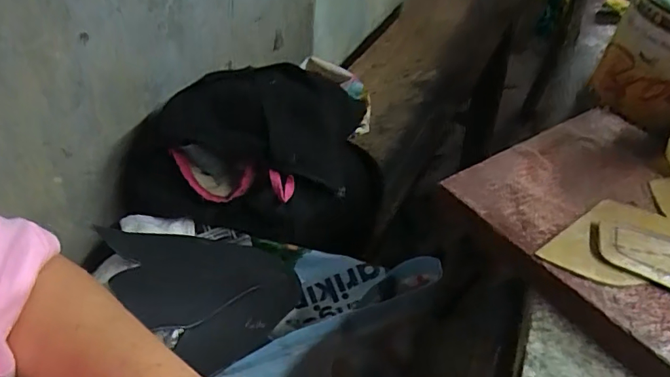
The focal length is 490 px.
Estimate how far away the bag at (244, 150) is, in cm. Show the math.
Edges: (120, 173), (381, 173)
True span ≈ 35.2 cm
Span in the image = 381 - 120 = 261 px
Distance from the camera = focal length · true span / span in the image = 490 · 35.2 / 261 = 66.1 cm
